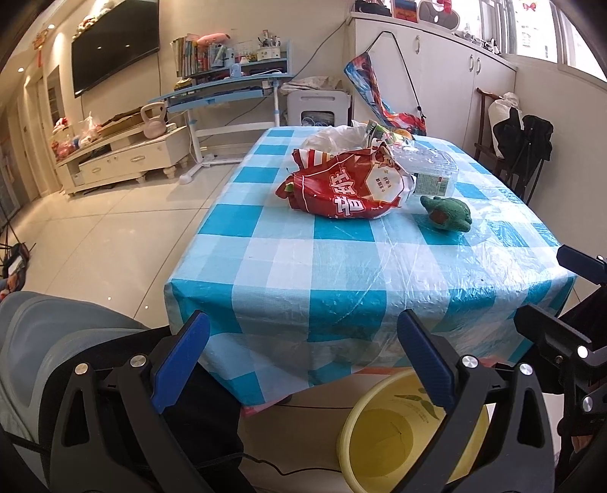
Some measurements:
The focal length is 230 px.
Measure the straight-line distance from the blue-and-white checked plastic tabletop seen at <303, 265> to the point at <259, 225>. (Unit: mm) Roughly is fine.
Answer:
About 69 mm.
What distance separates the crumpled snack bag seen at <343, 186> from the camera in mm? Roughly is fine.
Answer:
It's about 234 mm away.
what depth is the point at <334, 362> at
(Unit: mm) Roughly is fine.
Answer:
About 209 mm.
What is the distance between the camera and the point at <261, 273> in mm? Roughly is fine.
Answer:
Roughly 172 mm.
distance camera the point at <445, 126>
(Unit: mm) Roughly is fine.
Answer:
It's roughly 1140 mm from the lens.
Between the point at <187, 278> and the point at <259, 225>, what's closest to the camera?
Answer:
The point at <187, 278> is in front.
